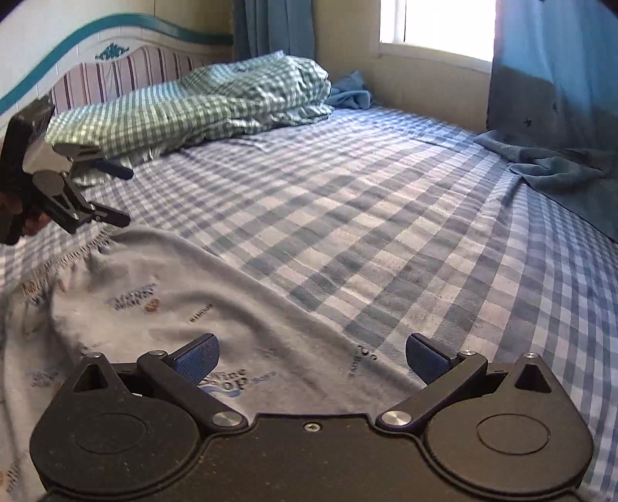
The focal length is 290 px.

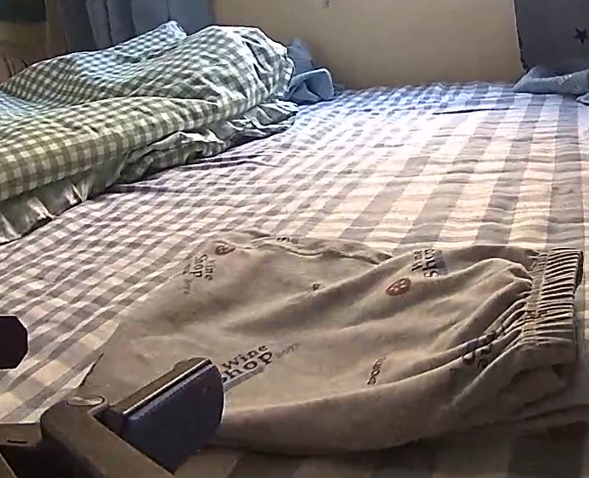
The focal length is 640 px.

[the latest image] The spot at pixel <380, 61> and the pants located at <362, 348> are 127.1 centimetres apart.
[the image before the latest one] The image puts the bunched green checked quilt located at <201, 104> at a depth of 58.4 centimetres.
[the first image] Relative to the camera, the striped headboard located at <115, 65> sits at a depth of 79.7 centimetres.
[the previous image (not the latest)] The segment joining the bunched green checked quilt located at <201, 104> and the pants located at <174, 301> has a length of 55.9 centimetres.
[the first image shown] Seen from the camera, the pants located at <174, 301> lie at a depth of 25.1 centimetres.
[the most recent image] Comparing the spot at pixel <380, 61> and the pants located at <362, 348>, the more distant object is the spot at pixel <380, 61>.
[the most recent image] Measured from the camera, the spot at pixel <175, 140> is 95.1 centimetres away.
